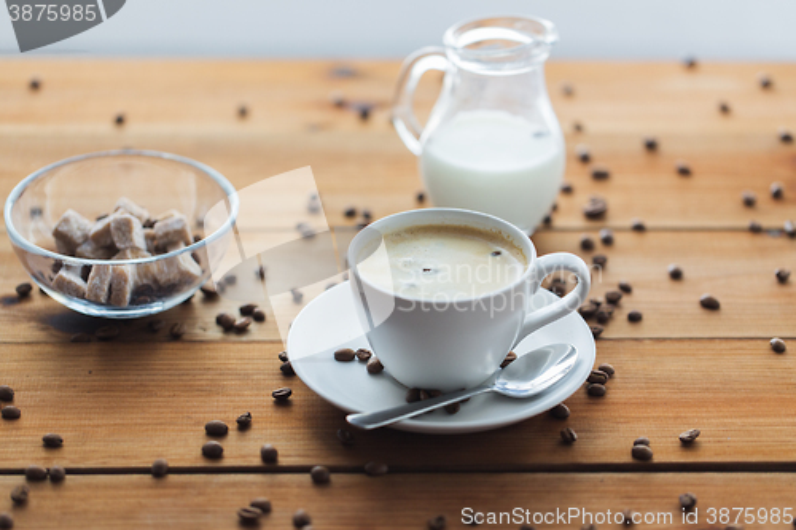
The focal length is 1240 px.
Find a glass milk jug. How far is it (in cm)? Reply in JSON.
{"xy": [487, 120], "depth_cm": 75.7}
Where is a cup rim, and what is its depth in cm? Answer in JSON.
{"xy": [456, 210], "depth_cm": 63.4}
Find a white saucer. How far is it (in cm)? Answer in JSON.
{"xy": [384, 390], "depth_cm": 60.0}
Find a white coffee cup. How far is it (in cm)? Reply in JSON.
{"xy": [456, 323], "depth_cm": 56.7}
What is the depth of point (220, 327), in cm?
68.3
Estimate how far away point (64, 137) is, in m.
0.866
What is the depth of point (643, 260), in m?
0.745
